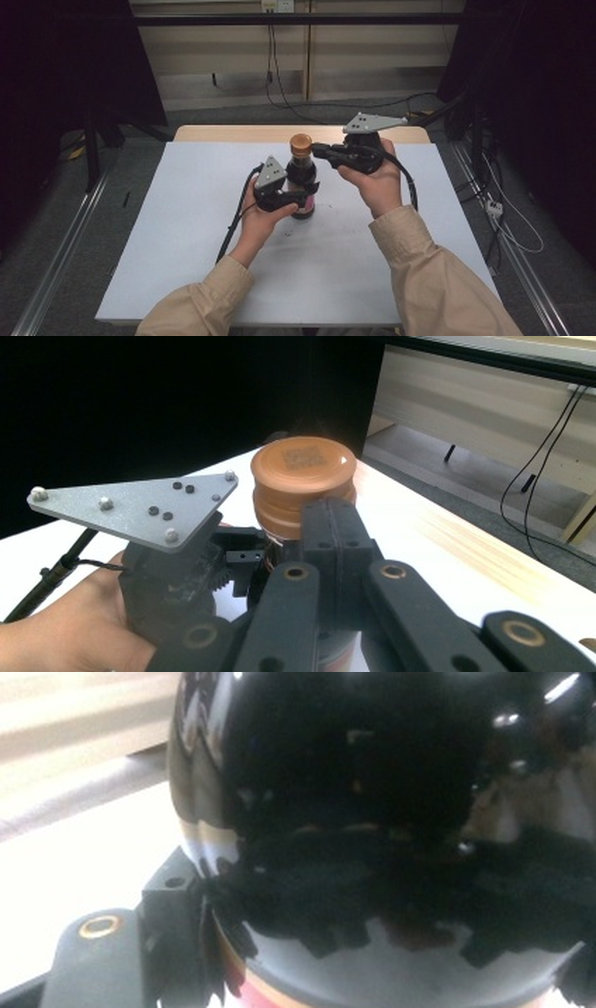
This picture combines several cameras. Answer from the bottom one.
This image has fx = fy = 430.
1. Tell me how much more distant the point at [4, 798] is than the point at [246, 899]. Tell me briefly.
122.6cm, approximately.
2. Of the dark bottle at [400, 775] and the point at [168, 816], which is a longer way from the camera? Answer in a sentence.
That would be the point at [168, 816].
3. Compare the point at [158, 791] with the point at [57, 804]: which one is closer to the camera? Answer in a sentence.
The point at [158, 791] is closest.
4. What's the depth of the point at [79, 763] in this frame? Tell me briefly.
Around 140.9cm.
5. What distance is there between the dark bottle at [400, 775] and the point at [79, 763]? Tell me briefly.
Best guess: 155.0cm.
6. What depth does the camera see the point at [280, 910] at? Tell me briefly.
Maybe 6.2cm.
